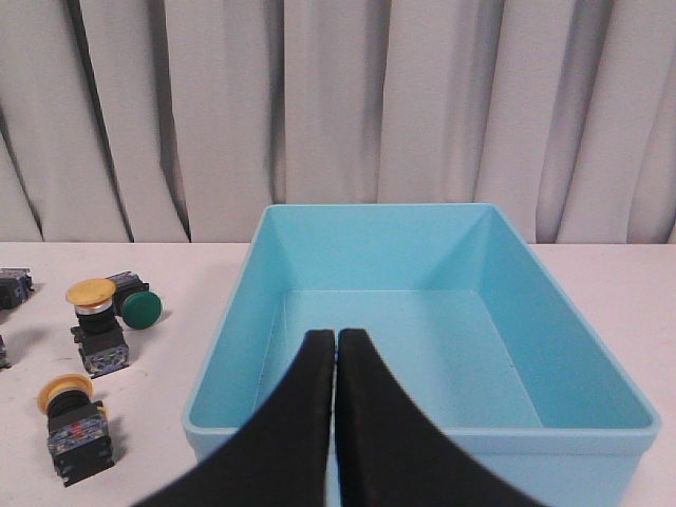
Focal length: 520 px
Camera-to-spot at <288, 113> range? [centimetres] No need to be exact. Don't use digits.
Sixty centimetres.
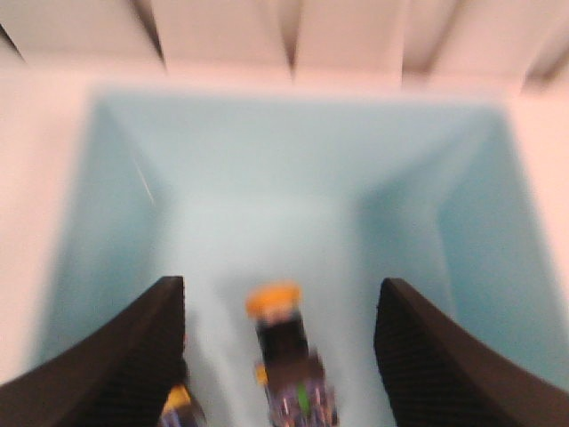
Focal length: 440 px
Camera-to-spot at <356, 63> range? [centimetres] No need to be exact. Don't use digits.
Thirty-eight centimetres.
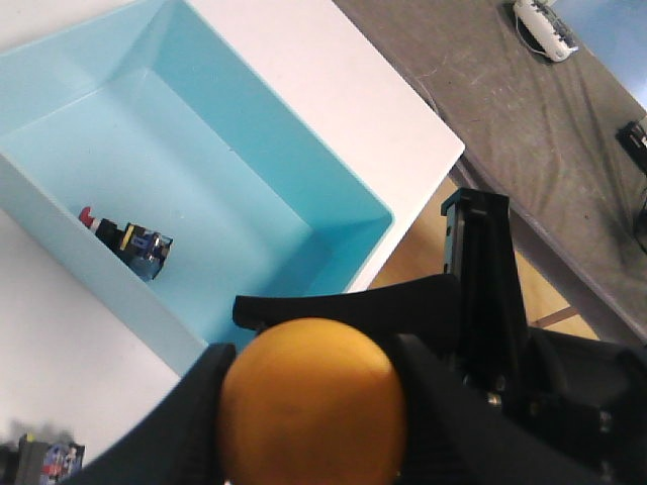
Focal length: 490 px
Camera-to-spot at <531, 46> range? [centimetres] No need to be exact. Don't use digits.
One hundred nine centimetres.
